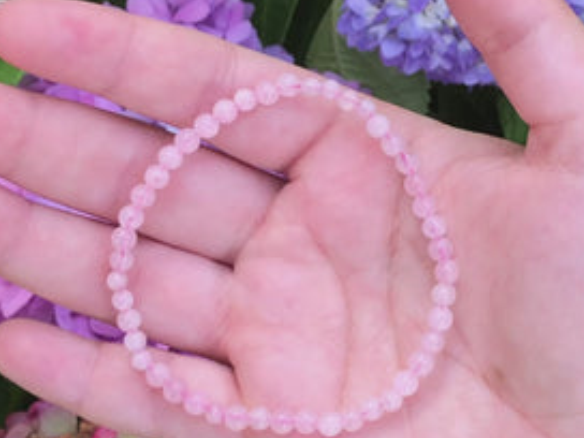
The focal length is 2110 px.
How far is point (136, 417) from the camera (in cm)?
46.0
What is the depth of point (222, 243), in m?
0.478
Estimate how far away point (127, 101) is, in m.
0.463
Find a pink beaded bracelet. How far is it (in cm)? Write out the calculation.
Location: (260, 413)
Edge pixels: (260, 86), (303, 430)
Apparent size = √((303 - 260)² + (430 - 86)²) = 347 px
True size ≈ 7.5 cm
Distance = focal length × true size / apparent size = 2110 × 7.5 / 347 = 45.6 cm
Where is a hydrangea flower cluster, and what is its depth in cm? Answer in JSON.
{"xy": [20, 301], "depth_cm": 46.5}
